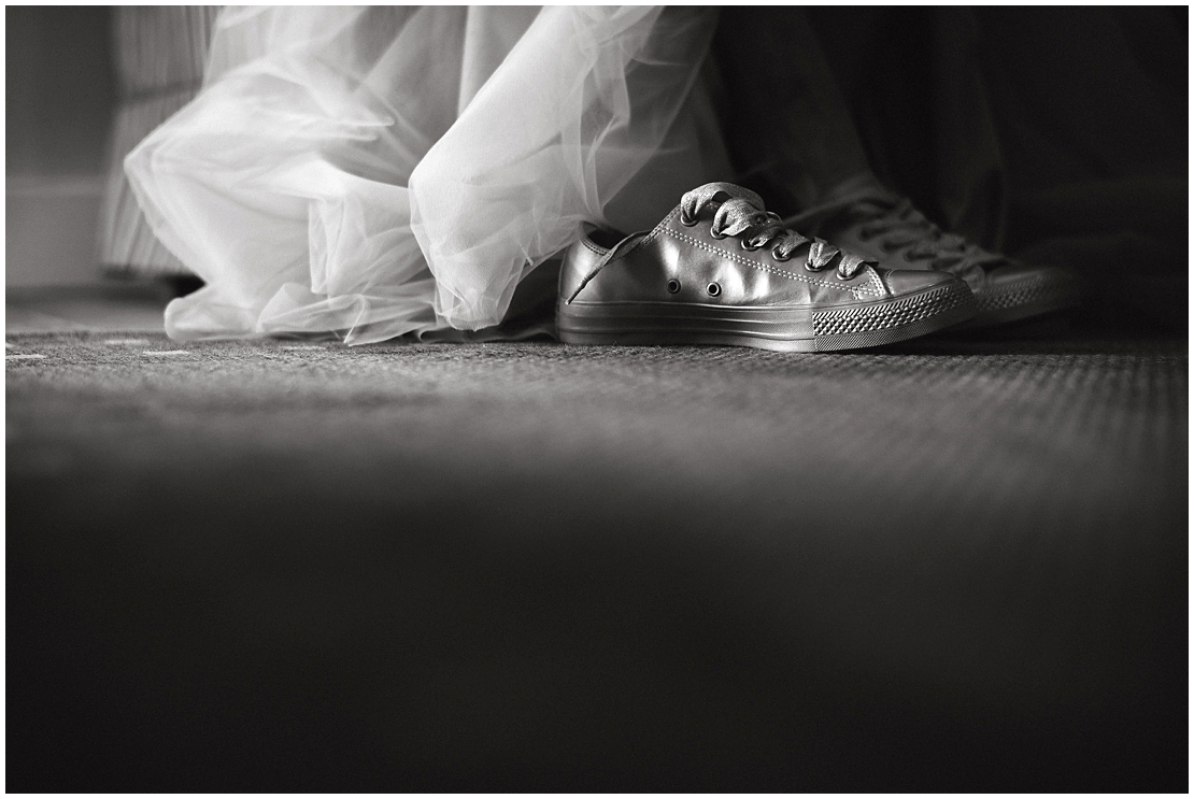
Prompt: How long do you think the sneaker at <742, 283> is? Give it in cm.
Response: 25.0 centimetres

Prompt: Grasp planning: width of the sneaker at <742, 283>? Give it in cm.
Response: 9.3 centimetres

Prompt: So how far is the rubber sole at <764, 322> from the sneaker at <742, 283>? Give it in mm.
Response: 27 millimetres

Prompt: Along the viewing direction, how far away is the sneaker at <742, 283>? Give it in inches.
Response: 29.9 inches

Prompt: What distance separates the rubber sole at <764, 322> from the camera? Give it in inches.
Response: 29.7 inches

